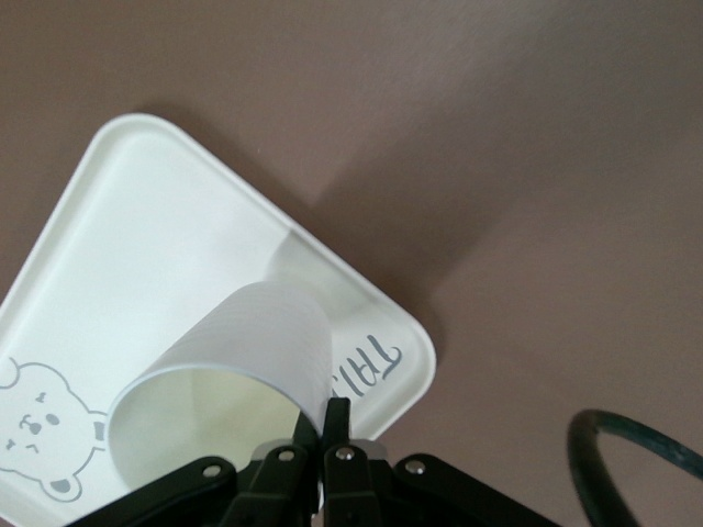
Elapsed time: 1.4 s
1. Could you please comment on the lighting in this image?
The scene is lit well enough to see clearly, with soft shadows falling on the brownish surface beside the tray.
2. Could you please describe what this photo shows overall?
A white rectangular tray with rounded corners and a grey cartoon animal drawing rests on a plain brownish surface. A white cup stands on the tray, with black gripper fingers in front of it at the bottom of the view. A dark, curved, cable-like object is visible at the lower right.
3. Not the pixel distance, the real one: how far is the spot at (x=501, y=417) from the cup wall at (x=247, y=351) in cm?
18.0 centimeters
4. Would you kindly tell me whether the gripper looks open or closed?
The gripper looks closed or nearly closed, with its two fingers close together at the cup's rim.
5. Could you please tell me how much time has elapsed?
The elapsed time is 1.4 s.
